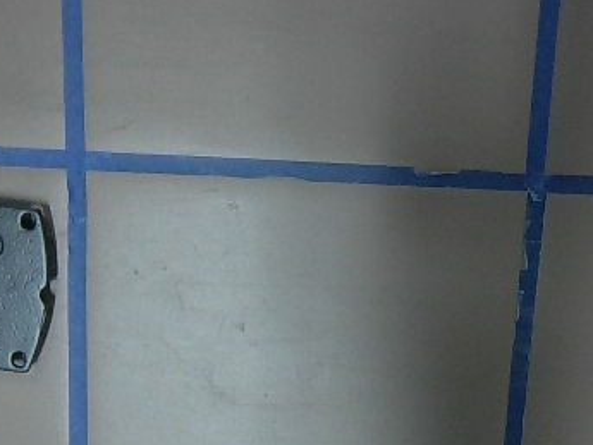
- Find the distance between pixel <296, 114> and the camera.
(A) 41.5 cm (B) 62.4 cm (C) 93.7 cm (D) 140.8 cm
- (A)
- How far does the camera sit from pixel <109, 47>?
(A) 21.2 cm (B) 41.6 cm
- (B)
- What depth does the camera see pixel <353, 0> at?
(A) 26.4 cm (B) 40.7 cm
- (B)
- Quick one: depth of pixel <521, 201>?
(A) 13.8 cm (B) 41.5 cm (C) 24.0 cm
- (B)
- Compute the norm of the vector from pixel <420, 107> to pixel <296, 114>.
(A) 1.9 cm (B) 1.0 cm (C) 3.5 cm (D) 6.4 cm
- (D)
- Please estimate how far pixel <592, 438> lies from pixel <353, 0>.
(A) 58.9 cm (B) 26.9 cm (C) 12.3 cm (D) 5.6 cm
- (B)
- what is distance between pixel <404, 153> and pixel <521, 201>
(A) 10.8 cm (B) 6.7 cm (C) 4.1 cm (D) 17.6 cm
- (B)
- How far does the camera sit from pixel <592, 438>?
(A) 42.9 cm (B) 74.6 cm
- (A)
